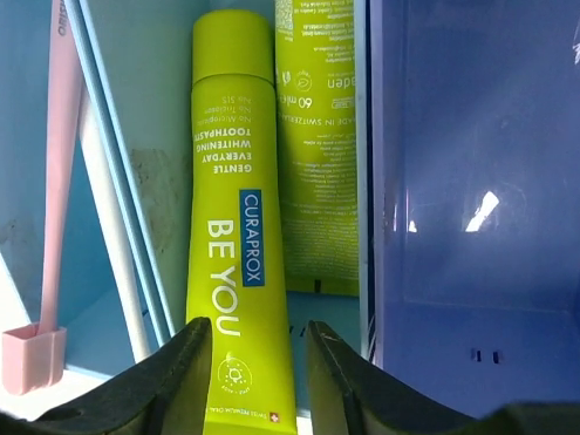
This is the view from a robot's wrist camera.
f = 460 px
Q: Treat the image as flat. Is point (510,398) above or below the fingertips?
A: In the image, point (510,398) is below the fingertips.
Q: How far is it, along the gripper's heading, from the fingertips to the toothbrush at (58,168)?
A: About 6.5cm.
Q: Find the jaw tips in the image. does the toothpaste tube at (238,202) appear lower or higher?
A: In the image, the toothpaste tube at (238,202) appears higher than the jaw tips.
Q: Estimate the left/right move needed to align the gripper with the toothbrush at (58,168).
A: For the toothbrush at (58,168): 7.9cm to the left.
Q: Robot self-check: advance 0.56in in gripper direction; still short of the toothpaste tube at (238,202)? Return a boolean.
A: true
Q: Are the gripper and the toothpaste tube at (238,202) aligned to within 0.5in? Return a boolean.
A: false
